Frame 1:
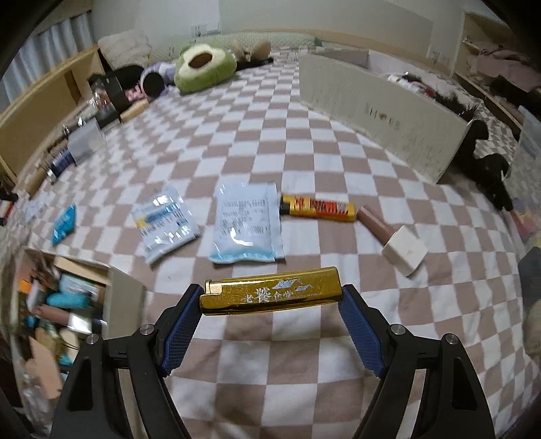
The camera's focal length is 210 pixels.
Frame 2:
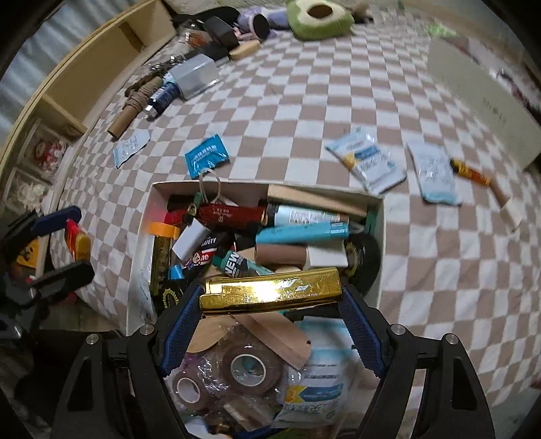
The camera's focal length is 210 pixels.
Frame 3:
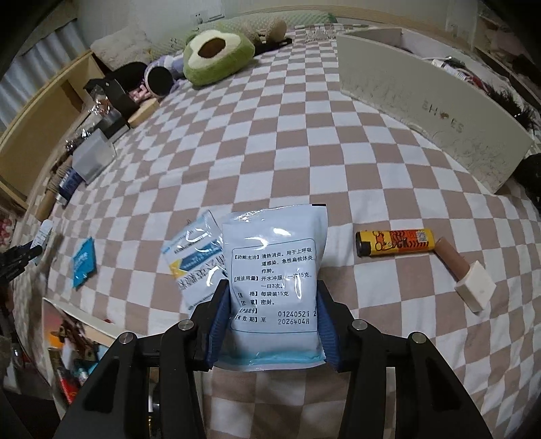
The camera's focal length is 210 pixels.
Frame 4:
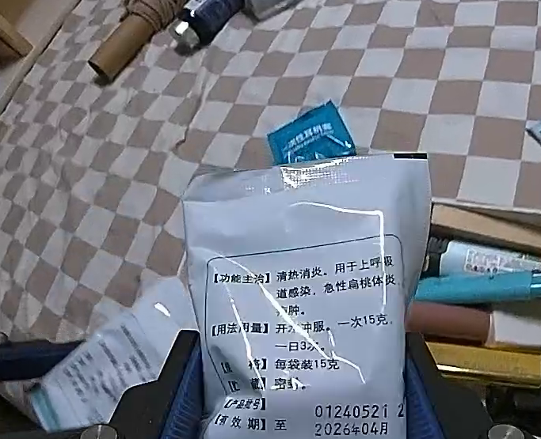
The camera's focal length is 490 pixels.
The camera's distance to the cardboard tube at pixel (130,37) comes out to 58cm.
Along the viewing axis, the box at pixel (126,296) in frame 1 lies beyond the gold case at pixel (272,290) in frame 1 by 4cm.
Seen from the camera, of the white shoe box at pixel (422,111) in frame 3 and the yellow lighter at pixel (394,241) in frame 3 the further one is the white shoe box.
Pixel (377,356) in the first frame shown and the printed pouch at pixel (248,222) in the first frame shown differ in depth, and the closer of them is pixel (377,356) in the first frame shown.
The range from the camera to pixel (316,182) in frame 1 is 24cm.
